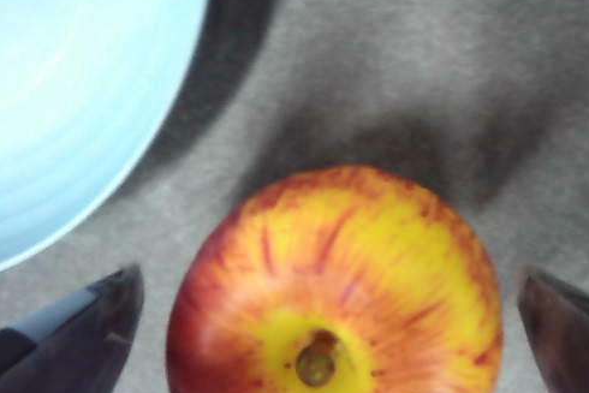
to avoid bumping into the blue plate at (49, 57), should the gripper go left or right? Right.
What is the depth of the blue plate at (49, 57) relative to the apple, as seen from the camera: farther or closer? Farther.
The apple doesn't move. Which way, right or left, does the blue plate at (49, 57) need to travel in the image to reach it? Right.
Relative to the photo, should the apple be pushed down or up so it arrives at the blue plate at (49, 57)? Up.
